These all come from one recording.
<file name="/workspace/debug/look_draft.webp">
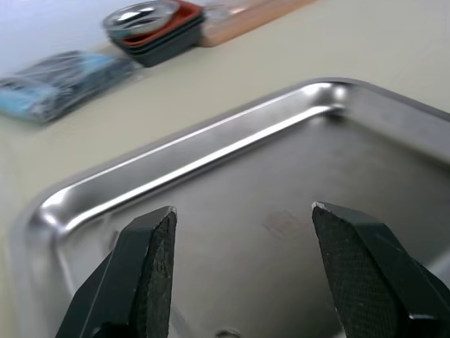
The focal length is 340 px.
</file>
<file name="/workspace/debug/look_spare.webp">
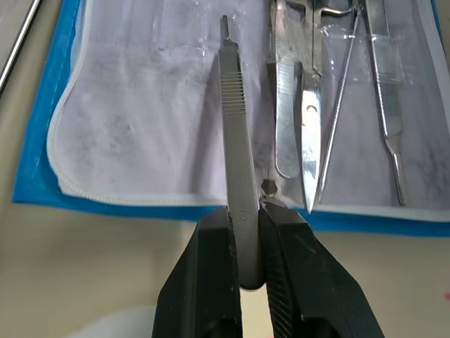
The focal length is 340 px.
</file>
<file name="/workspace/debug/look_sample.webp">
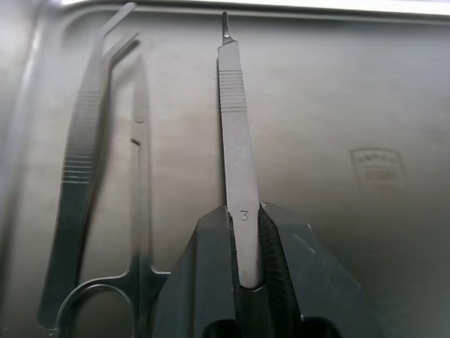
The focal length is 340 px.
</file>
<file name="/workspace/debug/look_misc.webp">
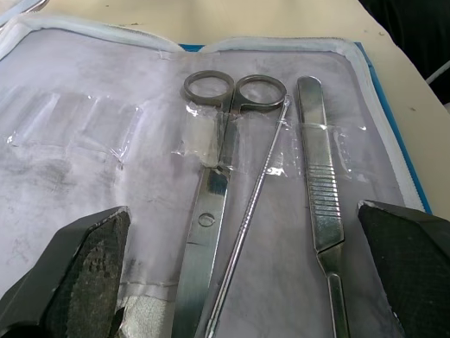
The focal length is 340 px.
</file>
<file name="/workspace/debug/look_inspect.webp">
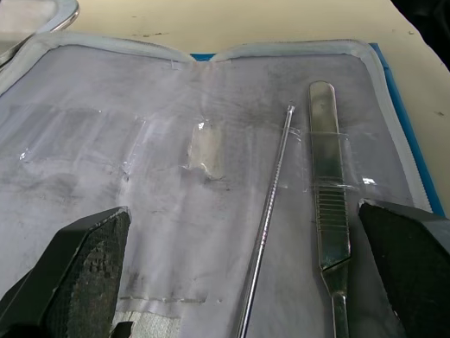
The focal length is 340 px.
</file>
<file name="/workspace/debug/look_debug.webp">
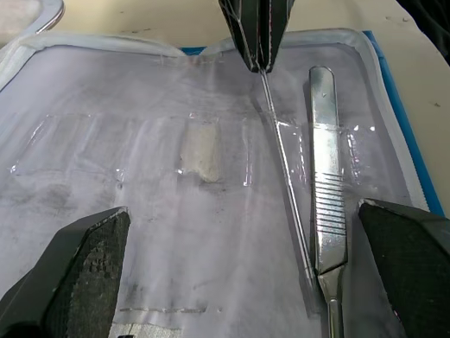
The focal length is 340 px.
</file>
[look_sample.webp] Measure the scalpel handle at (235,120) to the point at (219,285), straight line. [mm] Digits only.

68

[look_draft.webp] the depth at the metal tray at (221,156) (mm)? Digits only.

274

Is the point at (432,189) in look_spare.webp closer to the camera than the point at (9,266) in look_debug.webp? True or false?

false

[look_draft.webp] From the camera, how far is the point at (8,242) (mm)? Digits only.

208

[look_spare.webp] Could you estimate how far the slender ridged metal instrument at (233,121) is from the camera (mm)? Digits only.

120

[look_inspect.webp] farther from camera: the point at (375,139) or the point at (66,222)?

point at (375,139)

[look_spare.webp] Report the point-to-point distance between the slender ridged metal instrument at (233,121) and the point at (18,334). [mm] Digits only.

102

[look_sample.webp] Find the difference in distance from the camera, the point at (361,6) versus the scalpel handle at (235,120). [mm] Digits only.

50

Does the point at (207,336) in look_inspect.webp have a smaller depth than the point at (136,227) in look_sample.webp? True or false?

true

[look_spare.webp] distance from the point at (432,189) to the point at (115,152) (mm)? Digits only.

133

